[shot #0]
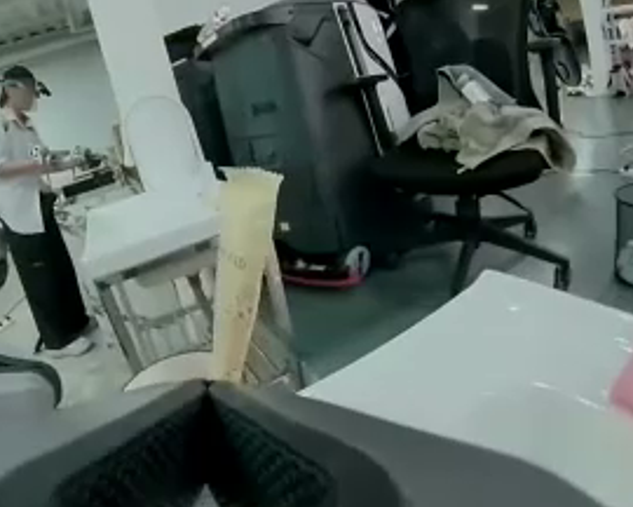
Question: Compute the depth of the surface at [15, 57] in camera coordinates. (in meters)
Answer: 2.62 m.

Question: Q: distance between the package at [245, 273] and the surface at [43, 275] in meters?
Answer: 1.84 m.

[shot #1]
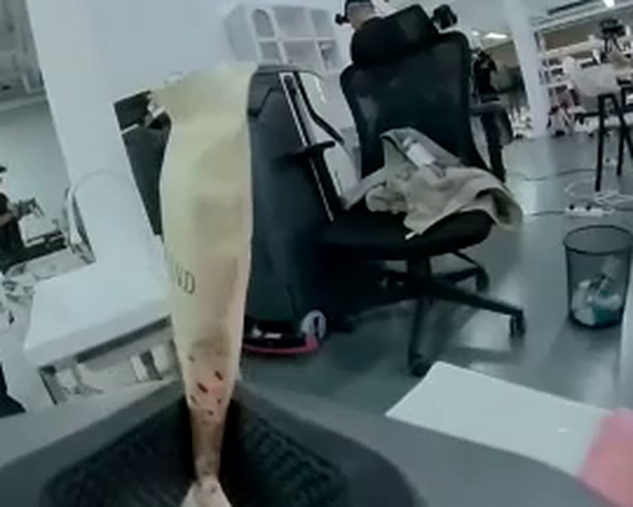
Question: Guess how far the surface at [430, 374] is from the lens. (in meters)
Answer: 0.40 m.

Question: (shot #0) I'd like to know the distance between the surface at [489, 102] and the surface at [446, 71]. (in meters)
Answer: 0.23 m.

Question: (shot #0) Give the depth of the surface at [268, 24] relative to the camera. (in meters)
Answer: 1.01 m.

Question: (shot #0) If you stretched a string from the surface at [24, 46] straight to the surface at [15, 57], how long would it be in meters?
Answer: 0.18 m.

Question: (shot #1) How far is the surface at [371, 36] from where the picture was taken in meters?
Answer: 1.30 m.

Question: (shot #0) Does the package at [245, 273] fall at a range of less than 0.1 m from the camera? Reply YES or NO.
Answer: NO.

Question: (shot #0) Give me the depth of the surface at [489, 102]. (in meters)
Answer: 1.03 m.

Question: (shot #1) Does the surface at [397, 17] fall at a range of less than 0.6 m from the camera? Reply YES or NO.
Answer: NO.

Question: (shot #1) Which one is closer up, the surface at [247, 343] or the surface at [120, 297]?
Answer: The surface at [120, 297].

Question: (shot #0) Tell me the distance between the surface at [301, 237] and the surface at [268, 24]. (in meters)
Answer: 0.75 m.

